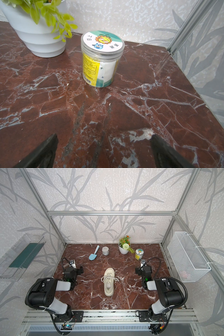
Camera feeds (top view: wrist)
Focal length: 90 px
I'm wondering how far point (193, 42) is from the labelled jar at (101, 58).
(A) 0.41 m
(B) 0.76 m
Answer:
(A)
distance point (170, 123) and point (101, 63)
(A) 0.10 m
(B) 0.31 m
(C) 0.18 m
(D) 0.06 m
Answer:
(C)
what depth is the labelled jar at (101, 58) at
(A) 0.16 m
(B) 0.10 m
(C) 0.26 m
Answer:
(A)
Estimate the extra distance from the camera to point (193, 42) compared with point (100, 157).
(A) 0.25 m
(B) 0.12 m
Answer:
(A)
